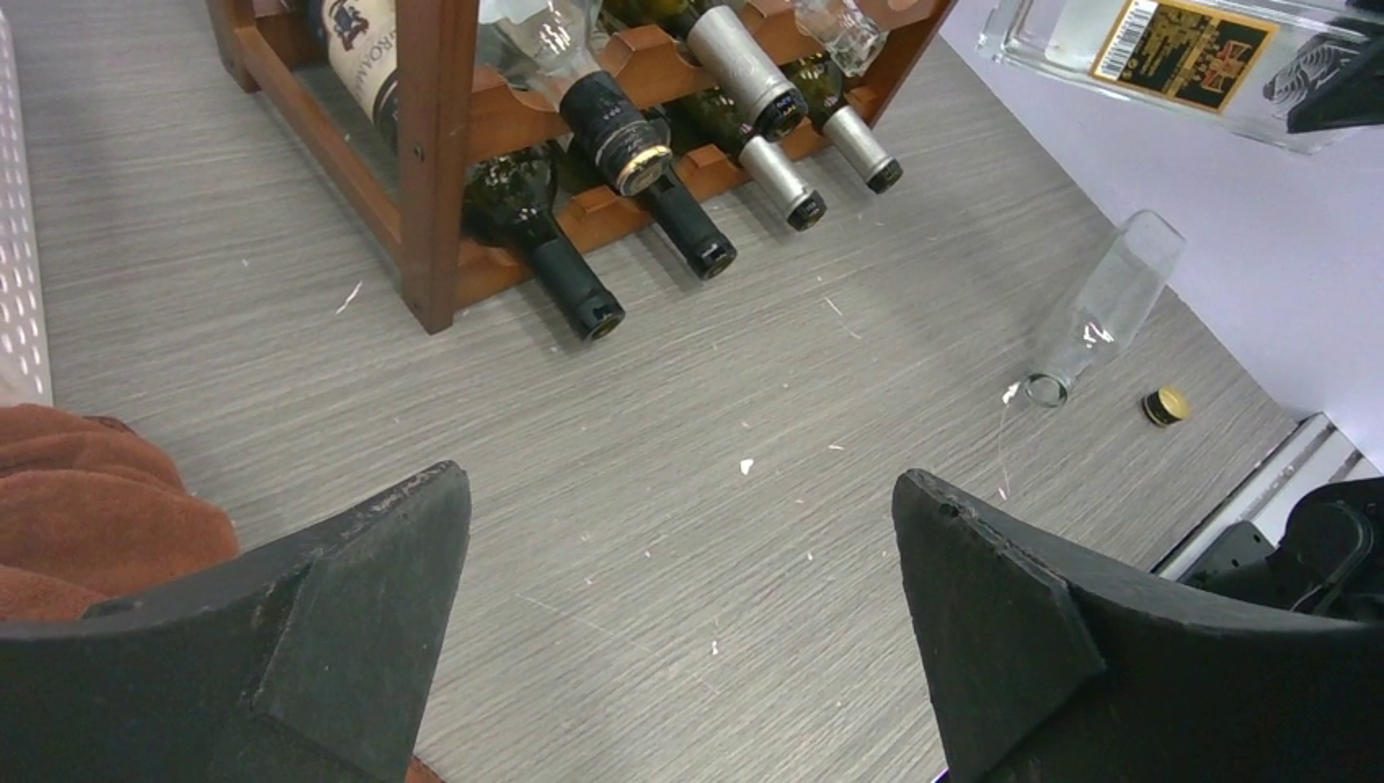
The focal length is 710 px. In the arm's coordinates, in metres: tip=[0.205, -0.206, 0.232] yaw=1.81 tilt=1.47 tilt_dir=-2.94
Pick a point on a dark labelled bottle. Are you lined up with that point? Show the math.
Dark labelled bottle: pixel (704, 115)
Going straight down, the gripper lands at: (533, 685)
Offset right in the picture: about 0.064 m
Offset up in the picture: about 0.372 m
Picture right, in the arm's axes = (cos(yaw), sin(yaw)) = (cos(1.81), sin(1.81)) = (-0.237, 0.972)
Picture up, in the arm's axes = (-sin(yaw), cos(yaw)) = (-0.972, -0.237)
Move = offset right * picture right + offset up * picture up = 0.064 * (-0.237, 0.972) + 0.372 * (-0.972, -0.237) = (-0.377, -0.026) m
Target = tip + move = (0.205, -0.206) + (-0.377, -0.026) = (-0.172, -0.232) m
Length of the move = sqrt((-0.377)^2 + (-0.026)^2) = 0.378 m
Lined up (within 0.02 m)? 0.378 >= 0.02, so no
